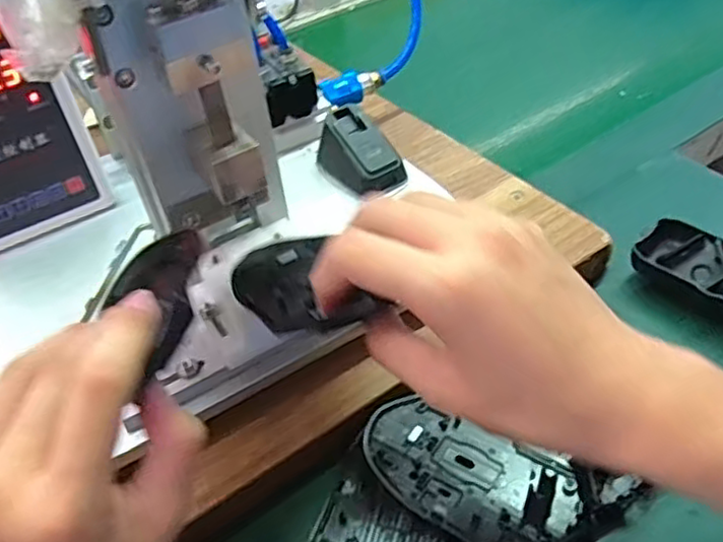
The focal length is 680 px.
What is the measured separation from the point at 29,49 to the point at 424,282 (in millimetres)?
192

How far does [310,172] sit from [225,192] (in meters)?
0.176

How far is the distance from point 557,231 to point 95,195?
0.326 meters

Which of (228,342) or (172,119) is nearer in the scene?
(172,119)

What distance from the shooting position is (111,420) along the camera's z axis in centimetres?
21.9

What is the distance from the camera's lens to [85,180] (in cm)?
47.1

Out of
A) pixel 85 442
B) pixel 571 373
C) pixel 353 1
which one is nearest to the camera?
pixel 85 442

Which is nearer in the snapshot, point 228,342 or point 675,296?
point 228,342

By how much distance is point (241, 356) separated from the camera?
1.195 feet

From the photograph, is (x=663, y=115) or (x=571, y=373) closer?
(x=571, y=373)

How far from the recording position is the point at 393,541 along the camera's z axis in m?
0.340

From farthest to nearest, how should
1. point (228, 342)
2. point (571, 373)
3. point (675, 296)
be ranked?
point (675, 296)
point (228, 342)
point (571, 373)

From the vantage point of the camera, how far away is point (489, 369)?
24.7cm

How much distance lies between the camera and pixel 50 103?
0.427 metres

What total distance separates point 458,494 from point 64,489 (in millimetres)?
196

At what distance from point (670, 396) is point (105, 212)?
1.293 ft

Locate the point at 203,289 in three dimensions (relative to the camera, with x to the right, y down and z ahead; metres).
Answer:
(-0.089, 0.011, 0.382)

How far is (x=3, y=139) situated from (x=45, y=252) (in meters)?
0.081

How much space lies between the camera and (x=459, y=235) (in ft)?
0.834

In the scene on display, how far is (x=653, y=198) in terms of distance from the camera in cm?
52.8

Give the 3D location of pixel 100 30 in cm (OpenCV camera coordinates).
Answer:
(-11.4, -10.5, 29.6)

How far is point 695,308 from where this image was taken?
1.436 feet

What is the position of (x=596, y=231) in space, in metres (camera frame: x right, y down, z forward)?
(0.160, -0.027, 0.460)
